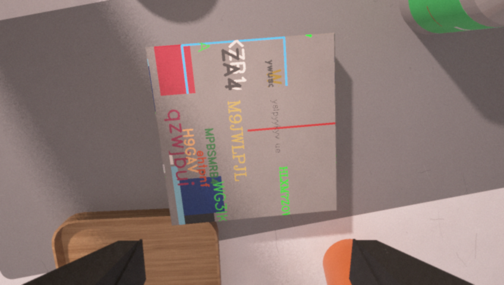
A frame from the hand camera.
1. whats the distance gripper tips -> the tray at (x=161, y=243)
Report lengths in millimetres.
roughly 223 millimetres
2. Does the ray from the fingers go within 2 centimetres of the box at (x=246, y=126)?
yes
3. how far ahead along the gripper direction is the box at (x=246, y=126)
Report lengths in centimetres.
Still 14.6 centimetres.
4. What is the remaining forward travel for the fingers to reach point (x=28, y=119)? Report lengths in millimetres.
That'd be 181 millimetres.
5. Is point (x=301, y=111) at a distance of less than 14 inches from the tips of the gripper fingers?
yes
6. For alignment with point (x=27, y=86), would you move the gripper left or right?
I'd say left.
